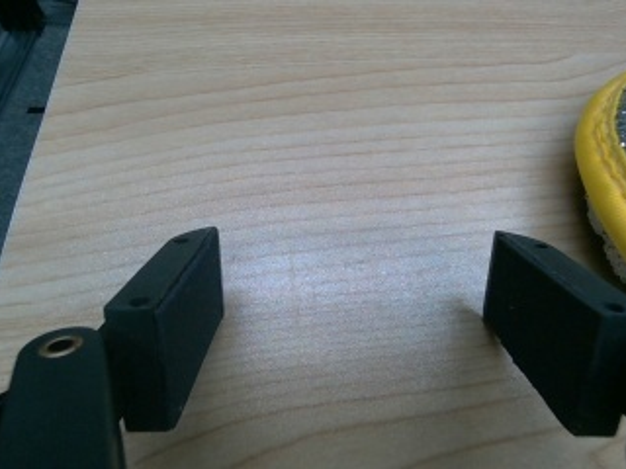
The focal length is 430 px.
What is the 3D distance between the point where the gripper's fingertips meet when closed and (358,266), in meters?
0.005

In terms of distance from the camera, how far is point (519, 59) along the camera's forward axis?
0.160m

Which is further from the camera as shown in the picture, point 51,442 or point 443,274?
point 443,274

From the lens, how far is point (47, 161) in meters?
0.133

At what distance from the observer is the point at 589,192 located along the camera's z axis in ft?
0.370

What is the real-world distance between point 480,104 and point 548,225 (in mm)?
50

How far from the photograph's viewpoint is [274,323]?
0.110 metres

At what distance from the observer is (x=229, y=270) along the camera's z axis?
0.383ft

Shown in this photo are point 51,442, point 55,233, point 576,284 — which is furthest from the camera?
point 55,233

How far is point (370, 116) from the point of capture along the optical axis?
5.69 inches

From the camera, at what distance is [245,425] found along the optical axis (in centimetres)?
9.8

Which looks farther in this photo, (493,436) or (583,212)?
(583,212)

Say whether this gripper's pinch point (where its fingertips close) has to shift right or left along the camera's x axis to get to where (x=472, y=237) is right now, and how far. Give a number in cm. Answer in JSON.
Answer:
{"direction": "right", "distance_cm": 3.6}

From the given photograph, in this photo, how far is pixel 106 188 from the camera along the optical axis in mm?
129

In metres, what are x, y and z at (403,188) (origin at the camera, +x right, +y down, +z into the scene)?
(0.028, -0.014, 0.131)

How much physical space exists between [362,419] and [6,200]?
3.865 feet

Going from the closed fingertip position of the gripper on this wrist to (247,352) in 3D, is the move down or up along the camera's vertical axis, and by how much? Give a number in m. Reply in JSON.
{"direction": "down", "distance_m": 0.022}

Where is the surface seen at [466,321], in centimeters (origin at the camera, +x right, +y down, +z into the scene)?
(4.0, 2.3, 11.1)

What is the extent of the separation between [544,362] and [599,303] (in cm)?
1.6

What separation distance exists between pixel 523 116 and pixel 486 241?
0.177 feet

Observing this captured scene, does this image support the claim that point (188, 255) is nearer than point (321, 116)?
Yes

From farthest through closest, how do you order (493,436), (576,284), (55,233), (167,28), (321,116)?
(167,28) → (321,116) → (55,233) → (493,436) → (576,284)

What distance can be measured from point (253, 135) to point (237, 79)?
0.028m

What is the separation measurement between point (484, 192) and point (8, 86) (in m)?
1.455

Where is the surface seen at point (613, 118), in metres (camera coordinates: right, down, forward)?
(0.084, -0.032, 0.117)

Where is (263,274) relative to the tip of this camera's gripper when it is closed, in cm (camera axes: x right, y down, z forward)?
(-2.4, 0.3, 0.3)

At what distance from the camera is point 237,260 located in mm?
118
